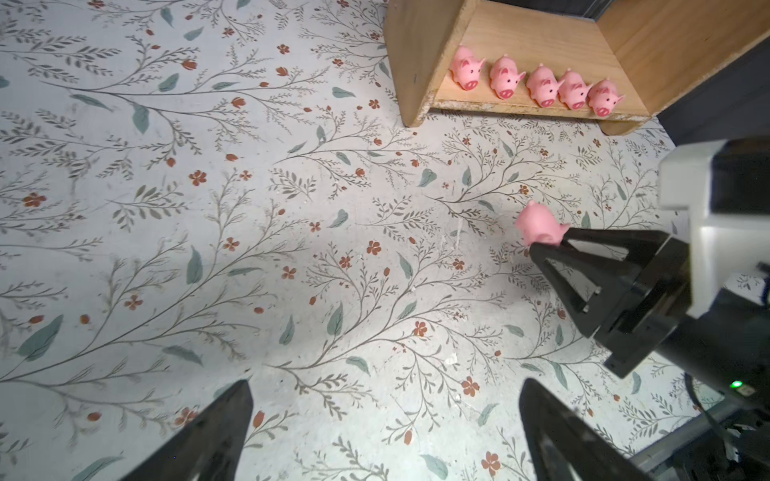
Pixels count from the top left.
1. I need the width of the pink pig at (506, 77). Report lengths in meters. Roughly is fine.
Around 0.04 meters.
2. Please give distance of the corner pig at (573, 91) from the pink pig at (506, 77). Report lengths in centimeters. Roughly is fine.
Around 11 centimeters.
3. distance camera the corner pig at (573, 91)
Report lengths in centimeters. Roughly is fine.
Around 36 centimeters.
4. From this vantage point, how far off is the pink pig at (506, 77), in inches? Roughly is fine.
Around 13 inches.
